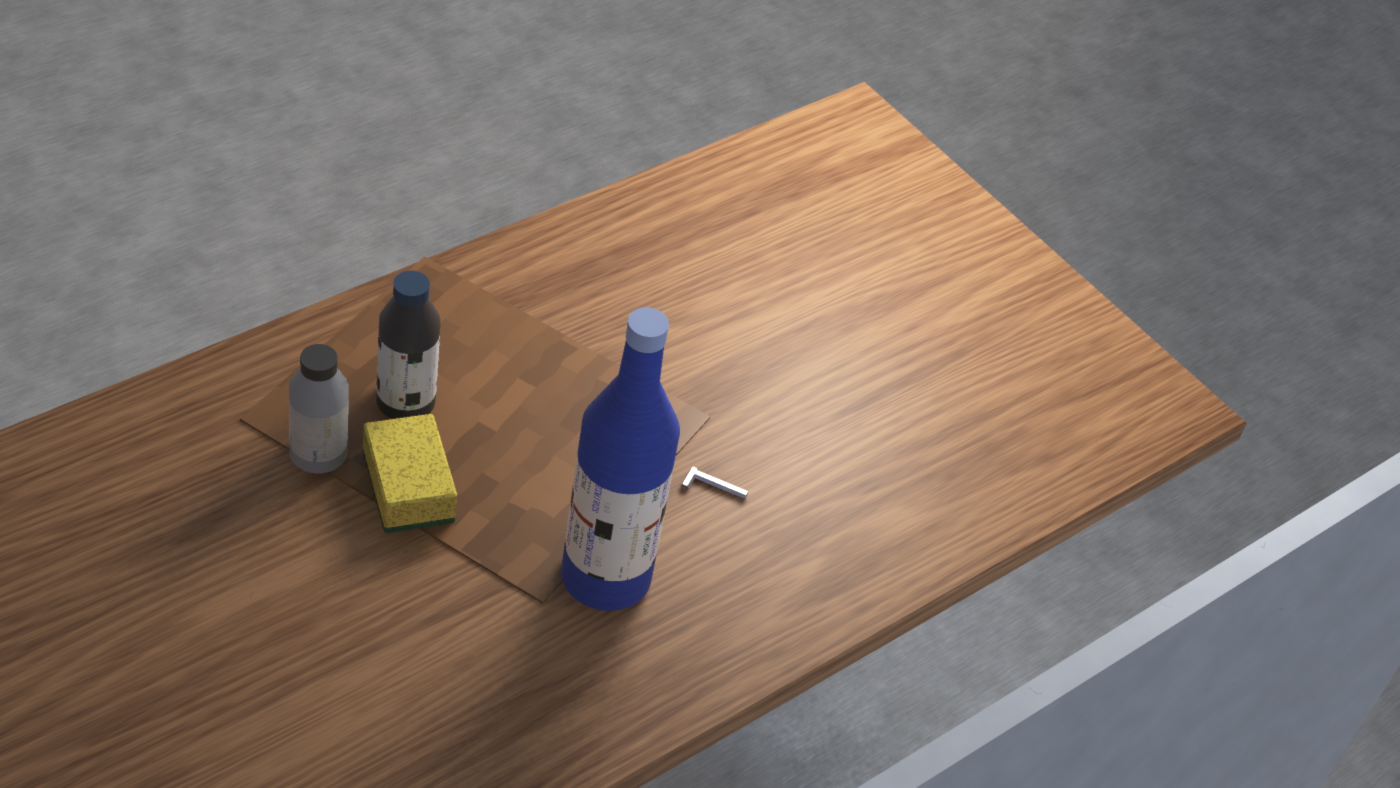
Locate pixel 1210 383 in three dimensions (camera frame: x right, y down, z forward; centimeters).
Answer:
(72.1, -1.5, 299.8)

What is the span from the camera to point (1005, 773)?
1.407 meters

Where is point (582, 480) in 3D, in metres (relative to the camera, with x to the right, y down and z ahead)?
(-0.091, 0.067, 1.646)

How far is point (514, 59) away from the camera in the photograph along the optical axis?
3.274m

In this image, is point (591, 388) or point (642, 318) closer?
point (642, 318)

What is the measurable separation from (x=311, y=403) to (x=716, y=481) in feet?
1.169

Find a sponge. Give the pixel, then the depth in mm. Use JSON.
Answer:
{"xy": [409, 473], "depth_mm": 1760}

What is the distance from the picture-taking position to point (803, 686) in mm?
1738

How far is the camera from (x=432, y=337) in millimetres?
1785

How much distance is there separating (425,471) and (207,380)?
23.3 centimetres

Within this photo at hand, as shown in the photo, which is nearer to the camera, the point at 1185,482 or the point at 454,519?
the point at 454,519

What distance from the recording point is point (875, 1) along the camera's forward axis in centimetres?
350.1

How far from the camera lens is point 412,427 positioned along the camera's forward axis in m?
1.795

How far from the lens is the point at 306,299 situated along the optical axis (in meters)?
2.871

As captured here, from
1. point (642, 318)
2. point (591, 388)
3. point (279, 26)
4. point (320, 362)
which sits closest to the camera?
point (642, 318)

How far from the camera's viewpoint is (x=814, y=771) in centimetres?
247.1

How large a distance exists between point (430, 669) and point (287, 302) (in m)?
1.277

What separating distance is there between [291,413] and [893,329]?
1.920 ft
